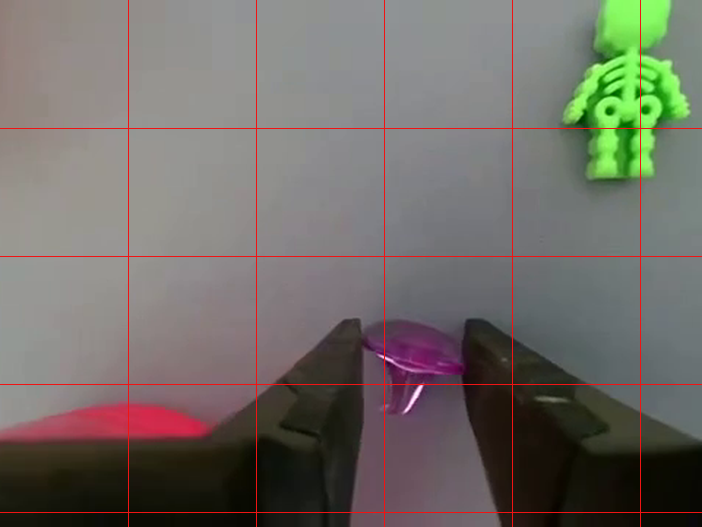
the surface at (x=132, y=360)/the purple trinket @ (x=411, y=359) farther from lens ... surface at (x=132, y=360)
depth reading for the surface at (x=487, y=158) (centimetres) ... 10
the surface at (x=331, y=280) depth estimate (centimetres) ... 11
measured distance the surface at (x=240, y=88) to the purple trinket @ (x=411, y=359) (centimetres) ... 7
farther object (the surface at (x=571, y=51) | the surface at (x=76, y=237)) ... surface at (x=76, y=237)
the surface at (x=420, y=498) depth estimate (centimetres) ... 11
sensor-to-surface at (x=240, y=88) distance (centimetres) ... 11
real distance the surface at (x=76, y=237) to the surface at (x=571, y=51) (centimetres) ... 13
